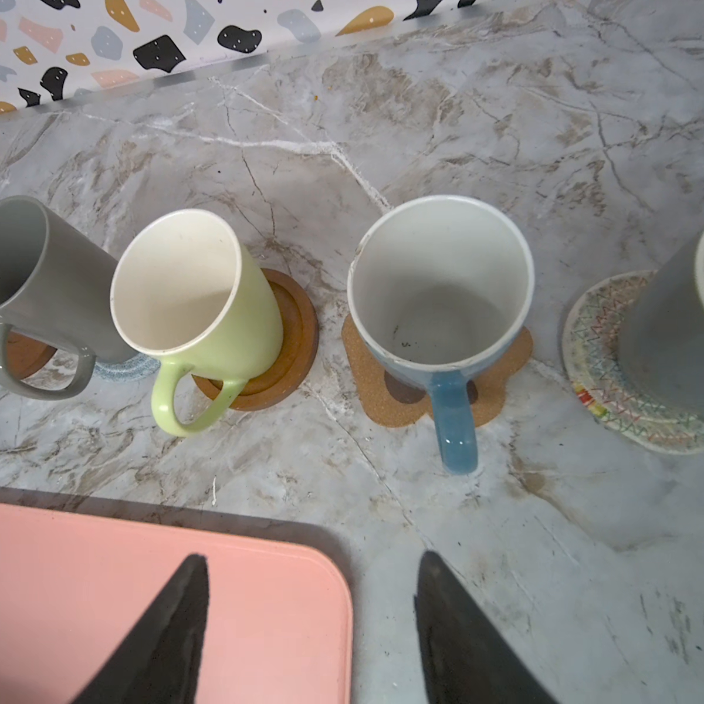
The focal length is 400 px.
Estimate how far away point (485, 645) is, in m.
0.066
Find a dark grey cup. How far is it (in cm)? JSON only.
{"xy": [29, 243], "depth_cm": 28.1}
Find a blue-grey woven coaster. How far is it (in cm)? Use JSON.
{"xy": [138, 372], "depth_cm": 33.3}
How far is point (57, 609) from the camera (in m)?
0.298
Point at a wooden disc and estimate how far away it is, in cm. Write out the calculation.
Position in the image: (271, 387)
Endpoints: (267, 407), (296, 282)
Size in the image = sqrt((296 - 267)^2 + (407 - 282)^2) = 128 px
True size ≈ 9.3 cm
Distance = focal length * true size / size in the image = 400 * 9.3 / 128 = 29.1 cm
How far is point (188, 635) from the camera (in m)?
0.079
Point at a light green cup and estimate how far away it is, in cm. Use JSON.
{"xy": [193, 304], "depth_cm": 27.5}
